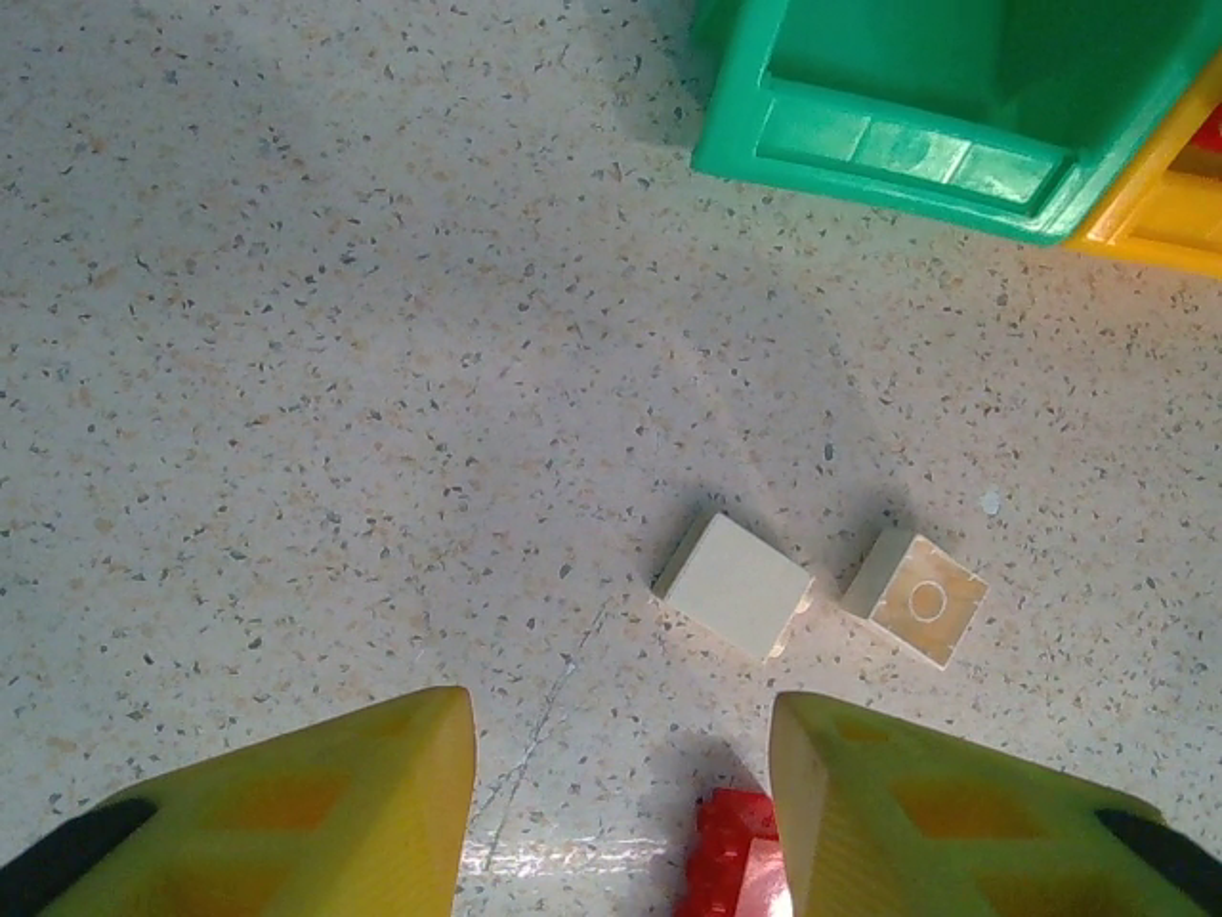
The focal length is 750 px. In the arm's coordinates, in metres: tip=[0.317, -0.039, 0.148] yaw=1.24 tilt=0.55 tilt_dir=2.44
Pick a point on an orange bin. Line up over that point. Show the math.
Orange bin: at (1159, 214)
Spot straight below the gripper: (526, 587)
Gap right in the picture ≈ 0.182 m
Gap up in the picture ≈ 0.110 m
Picture right, in the arm's axes = (cos(yaw), sin(yaw)) = (cos(1.24), sin(1.24)) = (0.325, 0.946)
Picture up, in the arm's axes = (-sin(yaw), cos(yaw)) = (-0.946, 0.325)
Move = gap right × picture right + gap up × picture up = 0.182 × (0.325, 0.946) + 0.110 × (-0.946, 0.325) = (-0.045, 0.208) m
New position = tip + move = (0.317, -0.039) + (-0.045, 0.208) = (0.272, 0.169) m
Length of the move = √((-0.045)² + 0.208²) = 0.213 m
Lined up before the move (within 0.02 m)? 0.213 ≥ 0.02, so no
